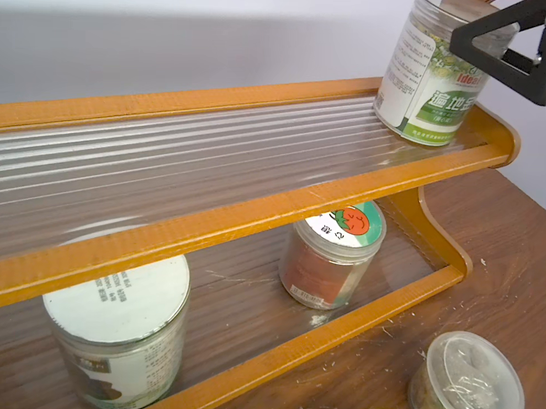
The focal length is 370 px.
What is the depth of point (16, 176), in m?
0.212
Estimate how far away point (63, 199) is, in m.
0.209
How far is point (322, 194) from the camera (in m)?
0.249
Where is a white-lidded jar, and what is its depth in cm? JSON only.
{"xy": [416, 94], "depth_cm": 31.7}
